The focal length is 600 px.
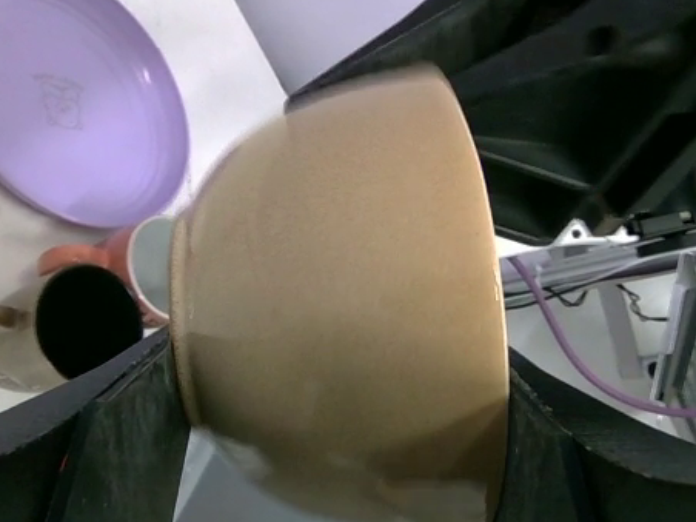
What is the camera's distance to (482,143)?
0.512 ft

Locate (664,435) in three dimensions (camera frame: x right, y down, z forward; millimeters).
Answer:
(43, 23, 80)

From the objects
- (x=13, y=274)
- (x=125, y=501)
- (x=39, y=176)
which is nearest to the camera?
(x=125, y=501)

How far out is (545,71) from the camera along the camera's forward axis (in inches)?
5.46

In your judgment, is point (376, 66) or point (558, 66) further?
point (376, 66)

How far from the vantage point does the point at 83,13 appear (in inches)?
18.20

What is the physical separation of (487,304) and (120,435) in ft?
0.21

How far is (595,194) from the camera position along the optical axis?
16.8 cm

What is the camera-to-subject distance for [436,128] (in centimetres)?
11.3

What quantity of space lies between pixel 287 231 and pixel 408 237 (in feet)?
0.07

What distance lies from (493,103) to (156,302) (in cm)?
28.1

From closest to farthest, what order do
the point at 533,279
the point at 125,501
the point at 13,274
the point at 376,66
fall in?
1. the point at 125,501
2. the point at 376,66
3. the point at 13,274
4. the point at 533,279

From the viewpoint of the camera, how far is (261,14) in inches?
28.42

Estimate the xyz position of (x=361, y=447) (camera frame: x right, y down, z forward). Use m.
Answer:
(0.002, 0.033, 0.106)

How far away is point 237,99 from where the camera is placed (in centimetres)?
63.4

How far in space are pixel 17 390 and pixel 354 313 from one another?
0.31m

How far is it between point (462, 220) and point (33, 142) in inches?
15.43

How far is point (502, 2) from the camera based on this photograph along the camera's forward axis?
0.16 m

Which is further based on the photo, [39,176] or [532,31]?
[39,176]

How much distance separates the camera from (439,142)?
0.11 meters

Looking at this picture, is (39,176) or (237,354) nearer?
(237,354)

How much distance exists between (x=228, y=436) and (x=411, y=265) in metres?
0.05

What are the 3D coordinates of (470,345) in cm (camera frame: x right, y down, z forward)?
(2.0, 1.4, 10.0)
